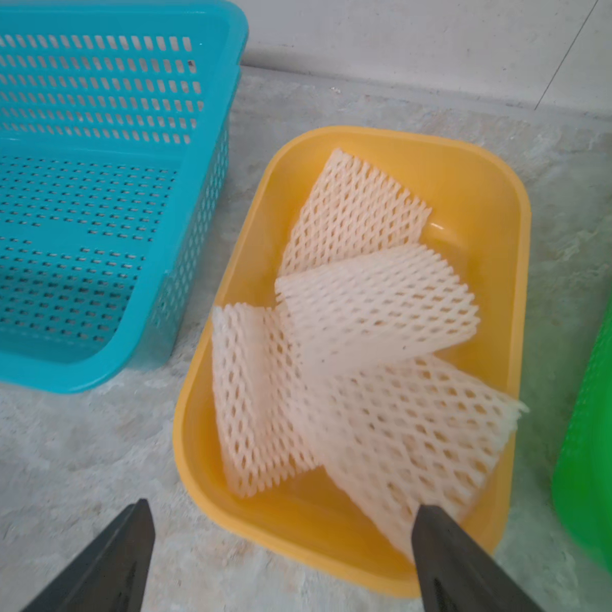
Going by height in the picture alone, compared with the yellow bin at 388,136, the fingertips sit lower.
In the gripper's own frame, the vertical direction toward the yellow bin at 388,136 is up.
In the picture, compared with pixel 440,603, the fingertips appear higher.
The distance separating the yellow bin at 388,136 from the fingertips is 231mm.
